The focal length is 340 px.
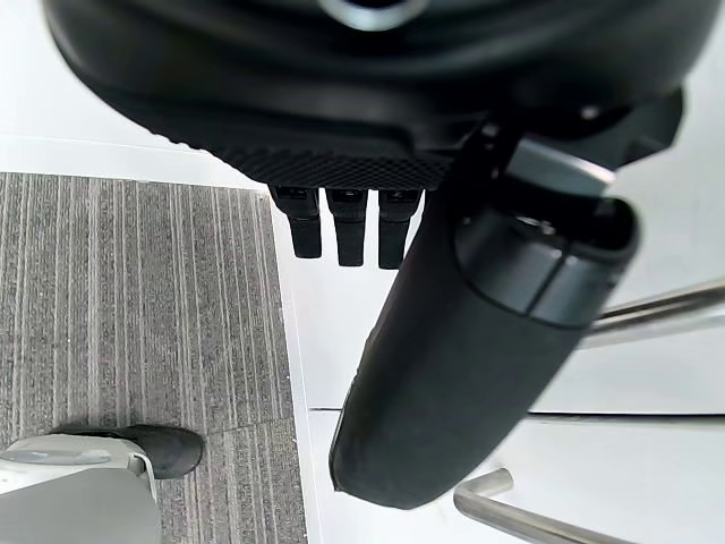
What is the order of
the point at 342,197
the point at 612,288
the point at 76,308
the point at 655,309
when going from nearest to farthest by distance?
the point at 612,288, the point at 655,309, the point at 342,197, the point at 76,308

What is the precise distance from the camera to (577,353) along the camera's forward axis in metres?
0.122

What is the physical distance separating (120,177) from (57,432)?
1.275ft

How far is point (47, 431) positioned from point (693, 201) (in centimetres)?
68.8

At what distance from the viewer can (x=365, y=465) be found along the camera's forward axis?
0.197 feet

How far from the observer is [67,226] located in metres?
0.512

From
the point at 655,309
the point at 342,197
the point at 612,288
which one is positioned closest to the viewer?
the point at 612,288

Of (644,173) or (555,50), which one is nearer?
(555,50)

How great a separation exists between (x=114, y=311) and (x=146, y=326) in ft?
0.167

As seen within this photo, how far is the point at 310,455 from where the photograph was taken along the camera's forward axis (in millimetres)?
491

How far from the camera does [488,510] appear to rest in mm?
141

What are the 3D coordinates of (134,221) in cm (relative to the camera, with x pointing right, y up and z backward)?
(-39.6, 10.7, -54.4)

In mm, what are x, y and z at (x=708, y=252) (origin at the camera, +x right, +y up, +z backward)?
(86, 9, -88)

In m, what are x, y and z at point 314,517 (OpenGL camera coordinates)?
(-0.092, -0.322, -0.473)

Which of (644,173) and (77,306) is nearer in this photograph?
(644,173)

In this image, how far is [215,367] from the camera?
0.538 meters

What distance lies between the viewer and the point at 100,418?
0.479 metres

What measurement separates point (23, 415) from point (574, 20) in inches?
26.83

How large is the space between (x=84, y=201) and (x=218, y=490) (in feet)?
1.605

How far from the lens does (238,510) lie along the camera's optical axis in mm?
501

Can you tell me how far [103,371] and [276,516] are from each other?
336 mm

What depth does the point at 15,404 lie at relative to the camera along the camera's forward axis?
17.50 inches

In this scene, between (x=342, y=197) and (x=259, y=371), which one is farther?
(x=259, y=371)
